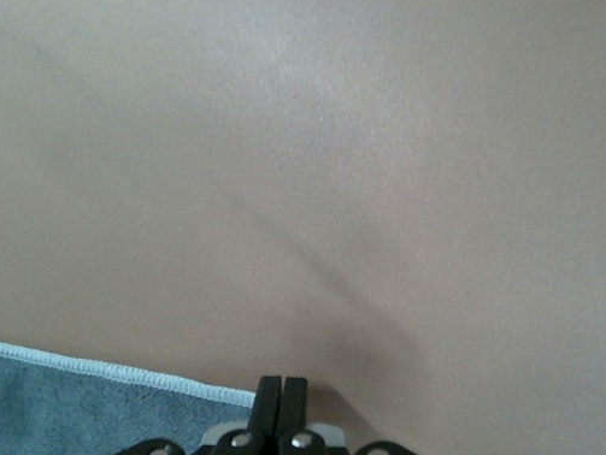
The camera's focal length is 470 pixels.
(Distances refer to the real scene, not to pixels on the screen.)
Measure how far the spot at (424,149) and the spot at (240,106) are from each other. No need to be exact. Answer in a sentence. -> The real-world distance between the spot at (424,149) and the spot at (240,106) is approximately 7 centimeters.
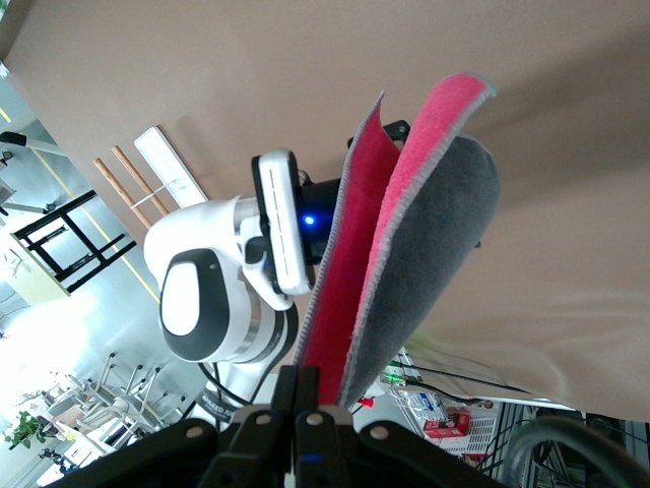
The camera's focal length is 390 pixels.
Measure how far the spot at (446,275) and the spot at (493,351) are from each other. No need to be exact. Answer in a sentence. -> The real-world distance between the spot at (446,275) and the spot at (493,351) is approximately 67 centimeters.
